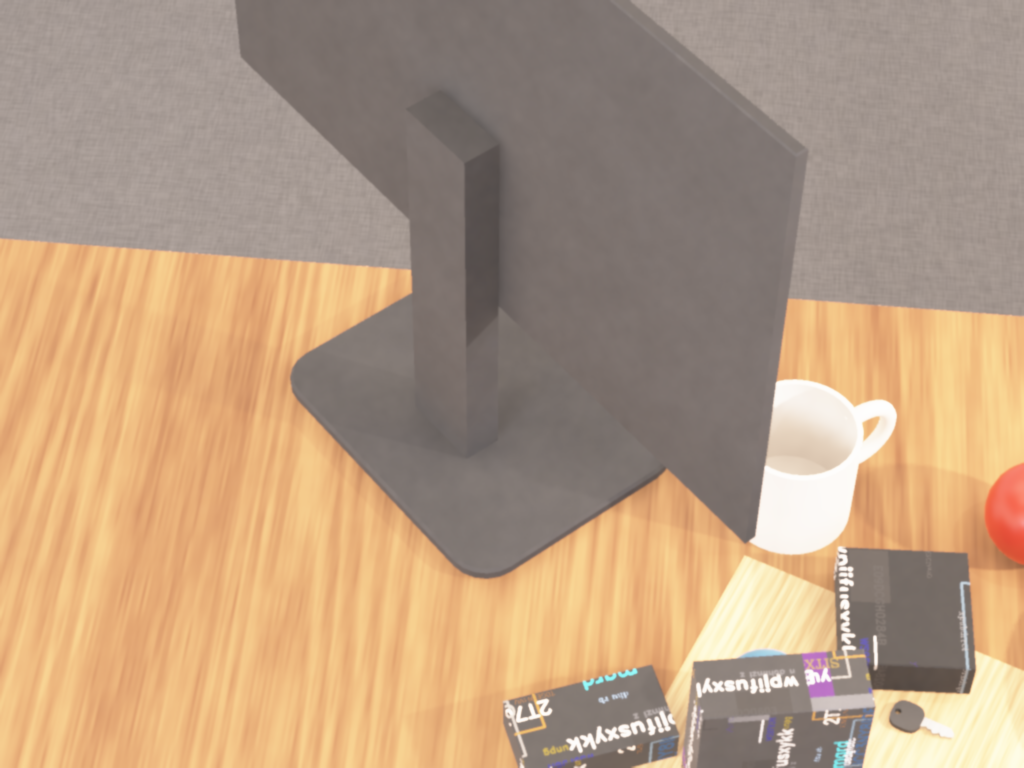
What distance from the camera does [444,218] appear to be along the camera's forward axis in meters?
1.50

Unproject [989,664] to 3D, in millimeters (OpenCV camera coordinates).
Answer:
(290, 171, 1561)

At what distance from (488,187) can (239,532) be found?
11.86 inches

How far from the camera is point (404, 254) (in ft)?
9.35

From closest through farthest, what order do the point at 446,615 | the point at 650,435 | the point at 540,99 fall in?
the point at 540,99, the point at 650,435, the point at 446,615

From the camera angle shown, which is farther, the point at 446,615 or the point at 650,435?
the point at 446,615

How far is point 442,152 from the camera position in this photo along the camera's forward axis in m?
1.45

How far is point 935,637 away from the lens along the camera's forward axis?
5.048 ft

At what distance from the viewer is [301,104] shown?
5.421 feet

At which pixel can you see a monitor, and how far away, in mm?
(556, 229), 1446 mm

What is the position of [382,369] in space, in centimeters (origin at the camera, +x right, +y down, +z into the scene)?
(-8.5, -1.0, 169.3)

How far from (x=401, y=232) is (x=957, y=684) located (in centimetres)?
143.1

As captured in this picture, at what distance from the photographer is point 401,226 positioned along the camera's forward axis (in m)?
2.88

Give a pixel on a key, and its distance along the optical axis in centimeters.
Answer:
(915,720), 153.1 centimeters

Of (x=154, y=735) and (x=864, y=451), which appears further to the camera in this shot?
(x=864, y=451)

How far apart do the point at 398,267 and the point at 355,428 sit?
1.19m

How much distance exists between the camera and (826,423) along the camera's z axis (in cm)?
162.0

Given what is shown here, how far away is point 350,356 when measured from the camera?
1700 millimetres

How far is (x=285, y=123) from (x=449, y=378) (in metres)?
1.42
